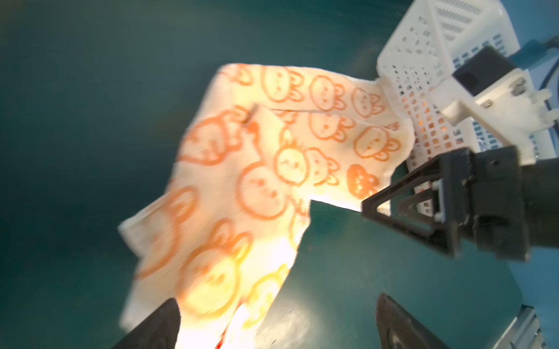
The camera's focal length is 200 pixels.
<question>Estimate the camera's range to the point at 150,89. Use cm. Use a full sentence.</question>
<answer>Measured from the camera, the point at 150,89 is 19.0 cm away.</answer>
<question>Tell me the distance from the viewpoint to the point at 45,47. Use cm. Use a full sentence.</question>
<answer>The camera sees the point at 45,47 at a depth of 16.4 cm.</answer>
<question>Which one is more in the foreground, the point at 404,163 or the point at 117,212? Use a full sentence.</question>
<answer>When the point at 404,163 and the point at 117,212 are compared by distance to the camera, the closer is the point at 117,212.</answer>
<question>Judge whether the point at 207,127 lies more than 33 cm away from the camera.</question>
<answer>No</answer>
